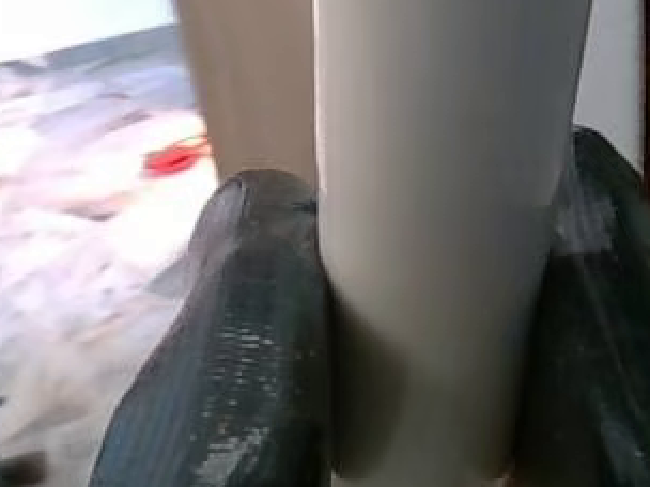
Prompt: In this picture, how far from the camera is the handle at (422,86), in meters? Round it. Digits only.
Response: 0.06

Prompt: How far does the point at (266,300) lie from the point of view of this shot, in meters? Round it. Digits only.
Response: 0.07

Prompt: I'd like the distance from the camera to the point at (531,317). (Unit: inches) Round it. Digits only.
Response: 3

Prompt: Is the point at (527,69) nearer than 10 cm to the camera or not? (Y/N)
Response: Y

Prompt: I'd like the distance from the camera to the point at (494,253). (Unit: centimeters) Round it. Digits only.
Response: 7

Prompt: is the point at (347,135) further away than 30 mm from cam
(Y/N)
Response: Y

